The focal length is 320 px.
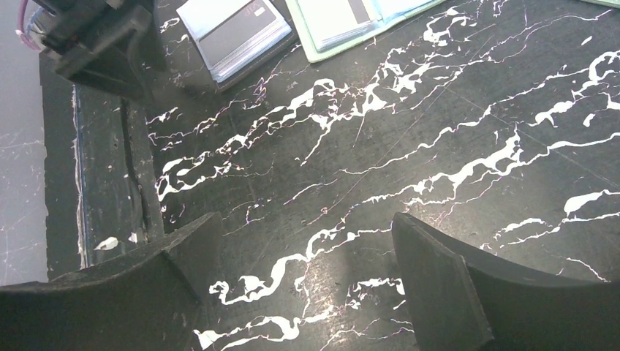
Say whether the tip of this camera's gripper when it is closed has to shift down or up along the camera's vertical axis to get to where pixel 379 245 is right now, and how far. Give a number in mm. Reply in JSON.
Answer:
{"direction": "down", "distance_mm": 35}

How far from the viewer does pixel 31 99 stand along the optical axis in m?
0.445

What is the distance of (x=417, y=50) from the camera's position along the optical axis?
0.960 ft

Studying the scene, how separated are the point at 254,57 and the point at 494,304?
322 mm

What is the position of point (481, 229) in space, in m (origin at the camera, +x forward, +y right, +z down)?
(0.238, 0.129, 0.039)

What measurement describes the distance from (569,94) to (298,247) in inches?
9.77

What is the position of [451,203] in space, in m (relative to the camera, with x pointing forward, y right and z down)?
(0.248, 0.111, 0.020)

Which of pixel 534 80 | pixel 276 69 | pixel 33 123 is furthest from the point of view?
pixel 33 123

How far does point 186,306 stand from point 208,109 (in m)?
0.279

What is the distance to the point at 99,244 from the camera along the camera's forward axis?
34.2 centimetres

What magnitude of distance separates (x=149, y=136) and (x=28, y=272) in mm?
207

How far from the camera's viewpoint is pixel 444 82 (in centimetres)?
27.7

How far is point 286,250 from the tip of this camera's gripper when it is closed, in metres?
0.137

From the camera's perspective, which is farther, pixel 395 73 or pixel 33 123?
pixel 33 123

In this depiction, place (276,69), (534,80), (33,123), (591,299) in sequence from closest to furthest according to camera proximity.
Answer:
(591,299)
(534,80)
(276,69)
(33,123)

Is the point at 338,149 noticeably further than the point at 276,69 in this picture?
No

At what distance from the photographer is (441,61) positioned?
283 millimetres

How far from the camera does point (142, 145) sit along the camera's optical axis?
14.32 inches

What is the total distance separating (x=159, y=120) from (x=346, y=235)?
0.254 m

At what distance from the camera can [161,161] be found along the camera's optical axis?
346 millimetres

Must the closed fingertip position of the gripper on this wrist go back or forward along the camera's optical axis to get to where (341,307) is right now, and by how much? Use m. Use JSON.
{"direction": "forward", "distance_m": 0.102}

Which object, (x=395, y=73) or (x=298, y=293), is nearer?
(x=298, y=293)

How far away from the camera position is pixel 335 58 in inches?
12.43

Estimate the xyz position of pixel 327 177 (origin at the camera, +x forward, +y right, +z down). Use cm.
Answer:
(28.5, 1.5, -0.1)

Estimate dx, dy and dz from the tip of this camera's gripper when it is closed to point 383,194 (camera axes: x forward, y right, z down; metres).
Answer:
(0.117, 0.063, -0.006)

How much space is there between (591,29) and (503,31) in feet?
0.204

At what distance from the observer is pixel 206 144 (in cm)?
33.4
